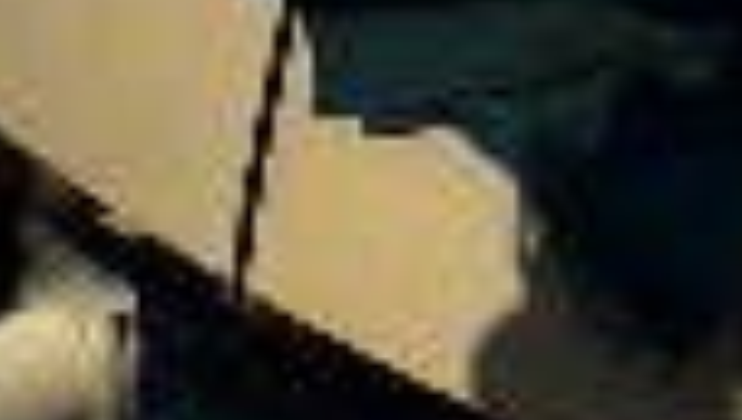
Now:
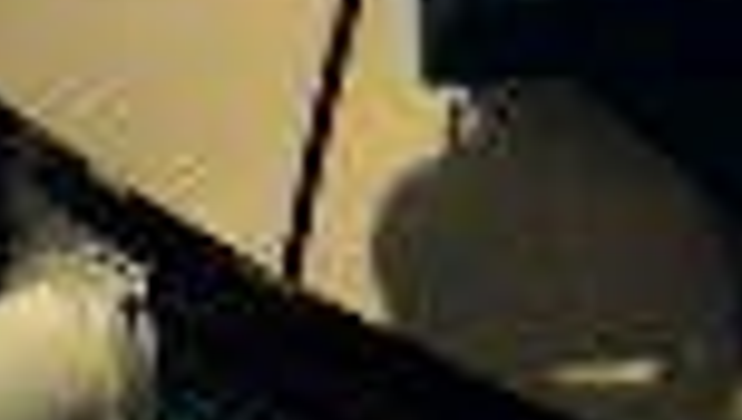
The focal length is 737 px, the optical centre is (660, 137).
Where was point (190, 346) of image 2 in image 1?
[171, 359]
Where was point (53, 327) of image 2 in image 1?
[52, 338]
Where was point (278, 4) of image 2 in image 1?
[235, 62]
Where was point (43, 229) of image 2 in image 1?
[48, 256]
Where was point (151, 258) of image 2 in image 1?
[140, 279]
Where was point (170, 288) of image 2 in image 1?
[155, 305]
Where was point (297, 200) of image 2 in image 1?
[249, 219]
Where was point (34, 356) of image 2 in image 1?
[34, 362]
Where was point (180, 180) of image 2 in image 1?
[169, 208]
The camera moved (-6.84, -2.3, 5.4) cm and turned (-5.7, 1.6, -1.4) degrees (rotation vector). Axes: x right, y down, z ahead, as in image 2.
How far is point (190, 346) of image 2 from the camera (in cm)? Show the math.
Same point in image 1: (171, 359)
Lens distortion: too large to triangulate
Depth by eye ≈ 36.7 cm
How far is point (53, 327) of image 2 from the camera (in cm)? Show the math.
Same point in image 1: (52, 338)
Lens distortion: too large to triangulate
Depth by eye ≈ 33.9 cm
